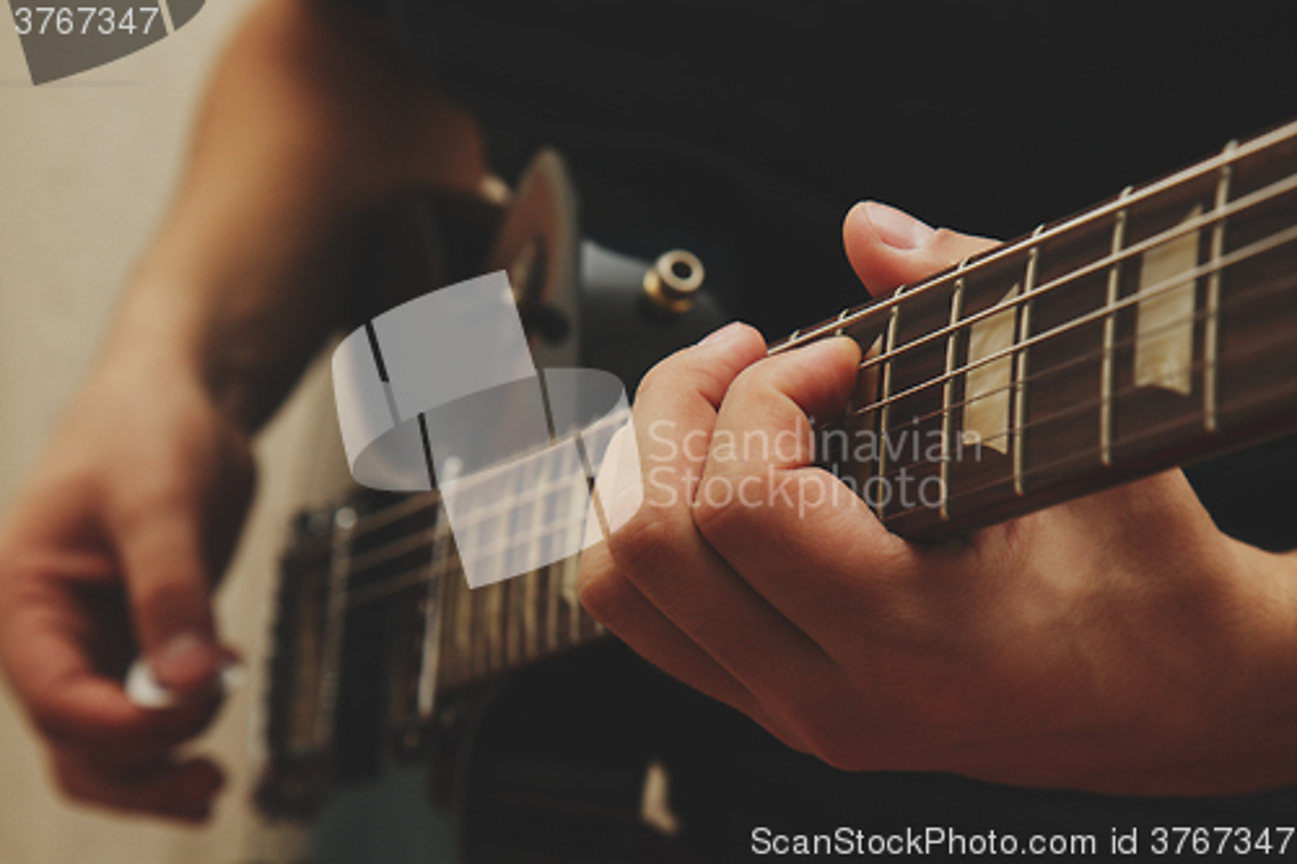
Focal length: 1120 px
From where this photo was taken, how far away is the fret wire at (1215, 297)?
Around 18 centimetres.
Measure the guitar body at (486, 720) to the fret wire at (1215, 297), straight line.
It comes to 25 centimetres.
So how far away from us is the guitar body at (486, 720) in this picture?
35 centimetres, roughly.
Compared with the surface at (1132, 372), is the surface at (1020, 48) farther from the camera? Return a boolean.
true
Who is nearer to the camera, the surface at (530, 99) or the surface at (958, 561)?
The surface at (958, 561) sits closer.
